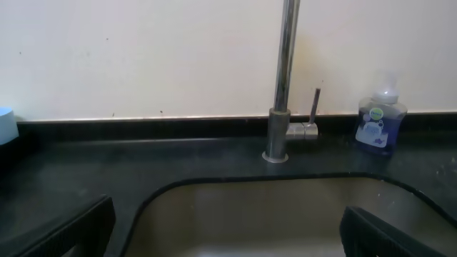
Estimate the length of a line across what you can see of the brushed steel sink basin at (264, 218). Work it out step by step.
Real size ~ 42.2 cm
Edge pixels: (139, 218), (441, 217)
Apparent size = sqrt((441 - 139)**2 + (218 - 217)**2) = 302 px
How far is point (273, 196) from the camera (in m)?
0.400
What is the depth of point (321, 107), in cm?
52.5
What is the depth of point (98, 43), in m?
0.427
